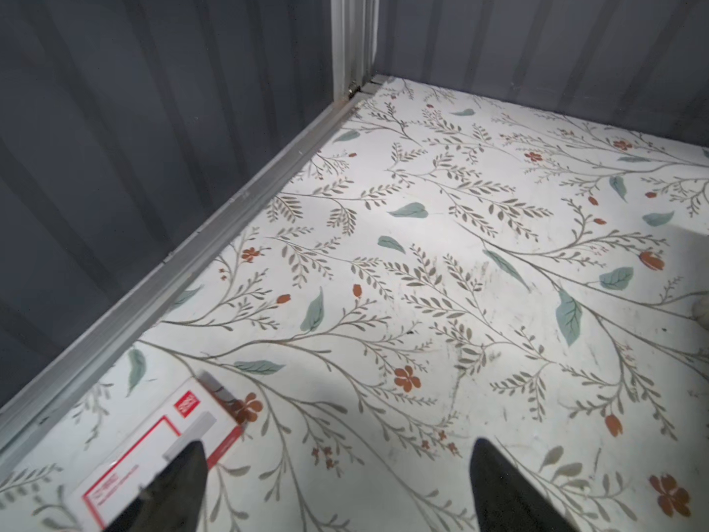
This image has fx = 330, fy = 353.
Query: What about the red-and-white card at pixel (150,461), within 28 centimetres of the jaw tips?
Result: Yes.
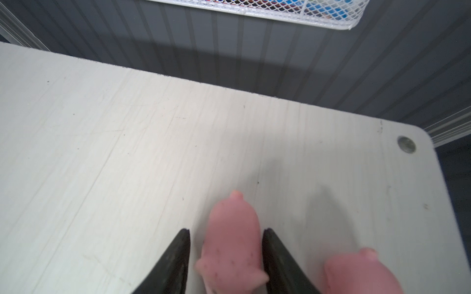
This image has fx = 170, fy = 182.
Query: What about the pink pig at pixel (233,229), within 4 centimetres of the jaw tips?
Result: Yes.
